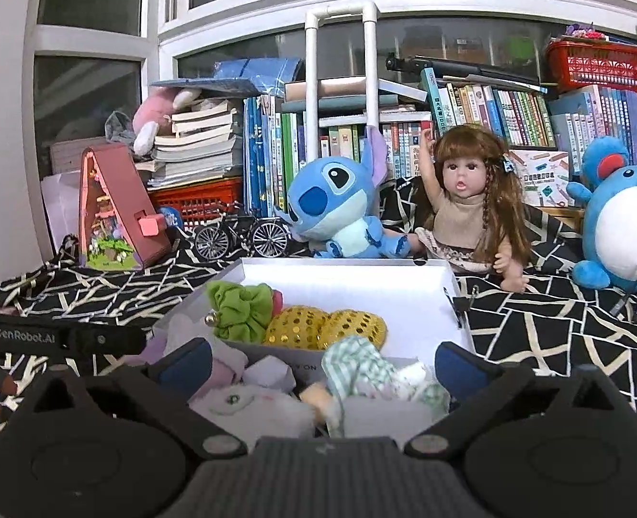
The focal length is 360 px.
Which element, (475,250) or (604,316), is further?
(475,250)

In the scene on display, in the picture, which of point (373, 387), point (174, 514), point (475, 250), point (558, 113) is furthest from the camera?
point (558, 113)

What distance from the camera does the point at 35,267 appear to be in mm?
584

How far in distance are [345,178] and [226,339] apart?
309 millimetres

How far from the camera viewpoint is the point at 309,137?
0.614 metres

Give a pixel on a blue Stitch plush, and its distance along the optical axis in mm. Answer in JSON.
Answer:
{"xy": [336, 205], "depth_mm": 522}

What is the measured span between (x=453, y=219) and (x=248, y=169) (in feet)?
1.275

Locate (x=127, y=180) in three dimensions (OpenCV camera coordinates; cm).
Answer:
(-38.0, -15.5, 62.8)

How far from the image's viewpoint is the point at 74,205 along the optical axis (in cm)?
68.7

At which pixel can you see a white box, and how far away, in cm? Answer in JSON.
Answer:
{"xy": [355, 282], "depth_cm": 48.5}

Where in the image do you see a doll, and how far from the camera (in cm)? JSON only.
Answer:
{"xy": [470, 205], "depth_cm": 48.1}

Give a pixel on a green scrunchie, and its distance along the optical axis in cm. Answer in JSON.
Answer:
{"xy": [240, 308], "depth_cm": 34.1}

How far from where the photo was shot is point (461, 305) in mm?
338

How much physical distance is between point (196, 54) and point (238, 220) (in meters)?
0.590

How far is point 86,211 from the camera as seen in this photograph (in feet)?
1.970

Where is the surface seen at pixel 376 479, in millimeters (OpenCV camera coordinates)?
(10, 37, 51)

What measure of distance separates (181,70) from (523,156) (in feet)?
3.039

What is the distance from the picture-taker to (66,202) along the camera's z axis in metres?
0.666

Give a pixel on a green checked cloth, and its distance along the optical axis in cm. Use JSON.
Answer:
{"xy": [365, 368], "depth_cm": 20.7}

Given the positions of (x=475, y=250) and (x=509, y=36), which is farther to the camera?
(x=509, y=36)

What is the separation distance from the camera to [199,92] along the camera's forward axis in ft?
2.132

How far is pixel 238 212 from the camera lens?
66.4cm
